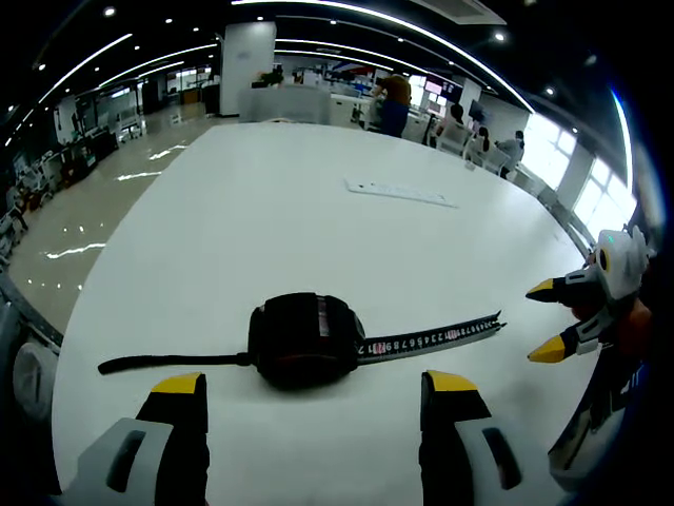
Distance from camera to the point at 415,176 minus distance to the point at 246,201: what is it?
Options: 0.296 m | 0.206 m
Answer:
0.206 m
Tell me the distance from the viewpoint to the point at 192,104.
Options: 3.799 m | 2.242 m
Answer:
3.799 m
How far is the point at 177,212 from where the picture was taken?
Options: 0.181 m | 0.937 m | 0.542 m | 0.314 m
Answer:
0.314 m
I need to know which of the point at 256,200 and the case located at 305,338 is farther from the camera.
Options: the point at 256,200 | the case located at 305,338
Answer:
the point at 256,200
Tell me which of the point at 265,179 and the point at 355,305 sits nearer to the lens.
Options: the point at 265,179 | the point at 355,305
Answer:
the point at 355,305
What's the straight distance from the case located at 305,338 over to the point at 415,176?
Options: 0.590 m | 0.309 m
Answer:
0.590 m
